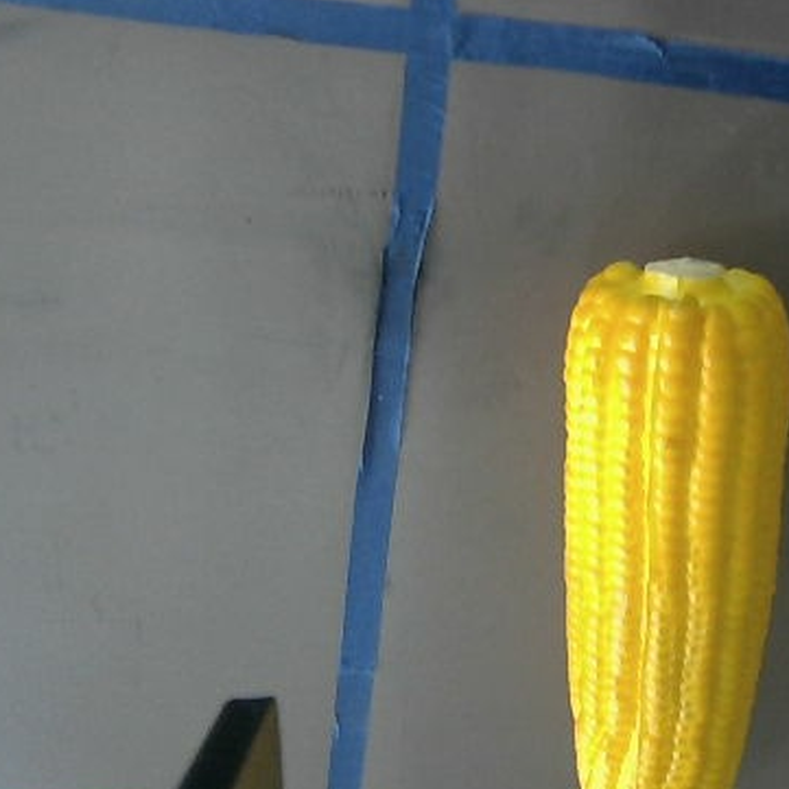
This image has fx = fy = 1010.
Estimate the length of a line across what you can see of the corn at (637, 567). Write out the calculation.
Actual span ≈ 4.9 cm
Opposite edges: (564, 567), (774, 567)
Span in the image = 774 - 564 = 210 px
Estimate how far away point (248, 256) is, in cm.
24.4
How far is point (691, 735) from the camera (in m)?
0.24
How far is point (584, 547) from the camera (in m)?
0.23
